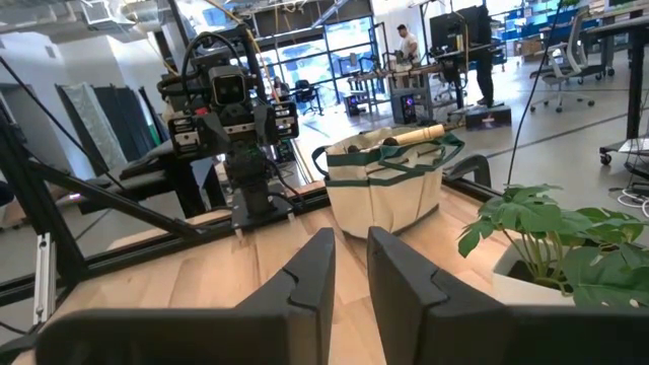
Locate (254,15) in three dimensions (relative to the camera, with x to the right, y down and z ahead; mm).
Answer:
(-1021, -2515, 4890)

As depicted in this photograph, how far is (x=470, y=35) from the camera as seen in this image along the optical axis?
171.71 inches

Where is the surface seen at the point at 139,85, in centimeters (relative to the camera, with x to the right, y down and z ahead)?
(-270.1, -145.2, 482.4)

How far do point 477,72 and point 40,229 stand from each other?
16.182 feet

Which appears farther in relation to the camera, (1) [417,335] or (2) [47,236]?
(2) [47,236]

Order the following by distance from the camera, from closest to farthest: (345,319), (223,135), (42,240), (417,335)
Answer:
(417,335) < (345,319) < (223,135) < (42,240)

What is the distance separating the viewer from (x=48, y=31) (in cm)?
421.2

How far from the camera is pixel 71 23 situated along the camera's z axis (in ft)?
14.008

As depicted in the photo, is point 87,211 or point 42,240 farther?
point 87,211

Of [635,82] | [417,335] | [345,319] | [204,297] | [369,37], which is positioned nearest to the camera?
[417,335]

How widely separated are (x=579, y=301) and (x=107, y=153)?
5550mm

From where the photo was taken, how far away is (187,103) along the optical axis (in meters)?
0.490

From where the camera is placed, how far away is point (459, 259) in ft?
1.408

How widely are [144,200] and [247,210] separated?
0.597m

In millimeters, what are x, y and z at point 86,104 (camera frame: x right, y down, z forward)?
(-3239, -1087, 4480)

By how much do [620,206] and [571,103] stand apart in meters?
2.999

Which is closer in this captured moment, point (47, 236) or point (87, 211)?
point (47, 236)

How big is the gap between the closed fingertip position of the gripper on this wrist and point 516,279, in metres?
0.232

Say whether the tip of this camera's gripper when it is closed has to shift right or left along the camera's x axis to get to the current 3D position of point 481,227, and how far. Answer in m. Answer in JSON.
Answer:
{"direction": "right", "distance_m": 0.129}

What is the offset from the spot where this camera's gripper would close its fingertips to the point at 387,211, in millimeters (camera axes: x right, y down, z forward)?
(83, 21, 362)

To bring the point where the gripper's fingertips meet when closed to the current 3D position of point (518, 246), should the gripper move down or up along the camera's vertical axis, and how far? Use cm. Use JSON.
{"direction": "down", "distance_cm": 4.0}

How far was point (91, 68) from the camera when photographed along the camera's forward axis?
180.47 inches

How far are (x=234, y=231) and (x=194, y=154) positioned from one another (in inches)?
9.28

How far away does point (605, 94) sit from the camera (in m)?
4.222

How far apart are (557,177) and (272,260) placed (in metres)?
2.726

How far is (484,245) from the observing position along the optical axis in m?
0.443

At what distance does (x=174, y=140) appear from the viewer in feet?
1.477
